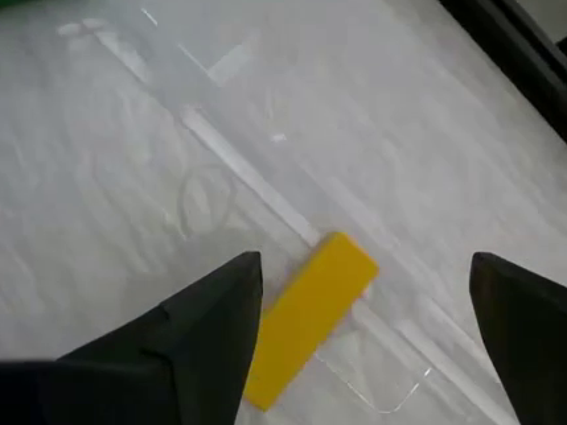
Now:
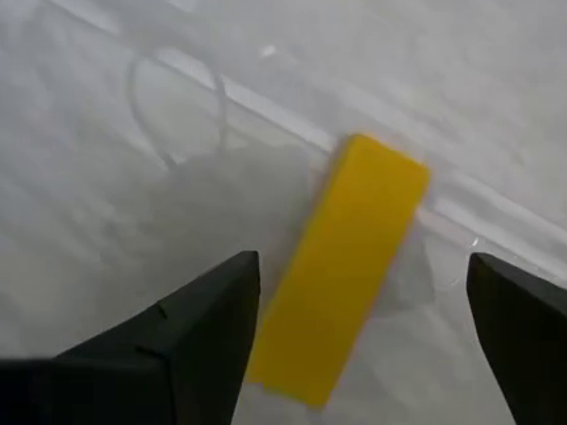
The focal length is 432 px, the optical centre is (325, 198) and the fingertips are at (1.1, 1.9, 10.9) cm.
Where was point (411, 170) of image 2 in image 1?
[366, 265]
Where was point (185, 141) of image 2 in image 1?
[202, 217]
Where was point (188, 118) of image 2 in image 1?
[210, 192]
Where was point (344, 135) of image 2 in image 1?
[326, 232]
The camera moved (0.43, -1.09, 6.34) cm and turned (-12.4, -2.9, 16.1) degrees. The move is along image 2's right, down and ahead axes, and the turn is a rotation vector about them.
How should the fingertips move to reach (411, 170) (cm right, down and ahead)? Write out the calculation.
In image 1: (366, 265)
Lens distortion: small
With the camera's turn undone = (366, 265) rotated by (12.4, 2.9, -16.1) degrees = (392, 155)
Disparity in x = 392 - 411 = -19 px
Pixels from centre = 392 - 325 = 67 px
Depth = (focal length * move right - pixels from centre * move ahead) / disparity = (432 * 0.43 - 67 * 6.34) / (-19) = (185.76 - 424.78) / (-19) = -239.02 / (-19) = 12.6 cm
Right of the camera = (x - centre x) * depth / focal length = (411 - 325) * 12.6 / 432 = 2.5 cm
Down from the camera = (y - centre y) * depth / focal length = (170 - 198) * 12.6 / 432 = -0.8 cm
From the fingertips = (right, down, depth) - fingertips = (2.5, -0.8, 12.6) - (1.1, 1.9, 10.9) = (1.4, -2.7, 1.7) cm
Between the fingers? no
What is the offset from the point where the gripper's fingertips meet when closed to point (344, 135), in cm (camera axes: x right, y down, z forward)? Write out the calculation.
In image 1: (326, 232)
Lens distortion: small
With the camera's turn undone = (326, 232) rotated by (12.4, 2.9, -16.1) degrees = (344, 135)
Disparity in x = 344 - 344 = 0 px, too small to triangulate
Depth by eye: about 13.7 cm
Right of the camera = (x - centre x) * depth / focal length = (344 - 325) * 13.7 / 432 = 0.6 cm
Down from the camera = (y - centre y) * depth / focal length = (135 - 198) * 13.7 / 432 = -2.0 cm
From the fingertips = (right, down, depth) - fingertips = (0.6, -2.0, 13.7) - (1.1, 1.9, 10.9) = (-0.5, -3.9, 2.8) cm
Between the fingers? no
